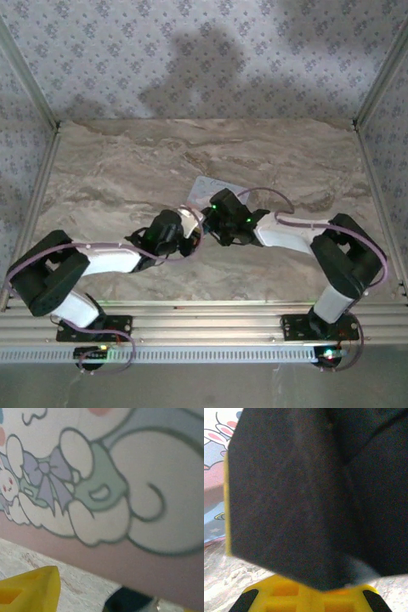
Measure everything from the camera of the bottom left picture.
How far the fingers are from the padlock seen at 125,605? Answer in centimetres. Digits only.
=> 1.8
